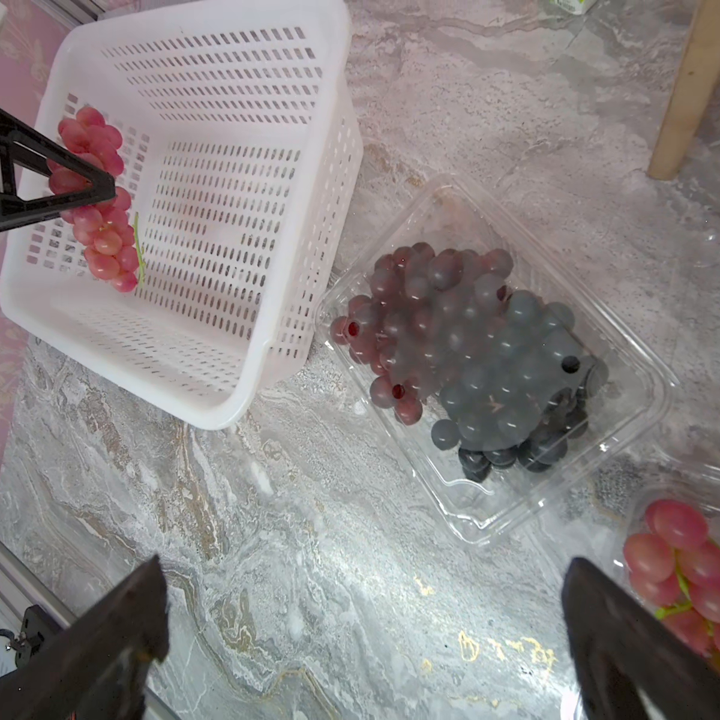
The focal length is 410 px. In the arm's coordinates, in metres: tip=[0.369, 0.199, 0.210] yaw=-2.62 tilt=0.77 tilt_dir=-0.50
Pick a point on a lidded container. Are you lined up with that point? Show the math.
Lidded container: pixel (485, 518)
Going straight down, the gripper lands at: (493, 483)
Error right in the image ≈ -0.007 m
Error up in the image ≈ -0.022 m
Image right, in the arm's axes = (cos(yaw), sin(yaw)) = (cos(-2.62), sin(-2.62)) = (-0.867, -0.498)
Image up, in the arm's axes = (-sin(yaw), cos(yaw)) = (0.498, -0.867)
Move = error right × image right + error up × image up = -0.007 × (-0.867, -0.498) + (-0.022) × (0.498, -0.867) = (-0.005, 0.023) m
New position = tip + move = (0.369, 0.199) + (-0.005, 0.023) = (0.364, 0.222) m
Distance to move = √((-0.005)² + 0.023²) = 0.024 m
Lined up (within 0.02 m)? 0.024 ≥ 0.02, so no
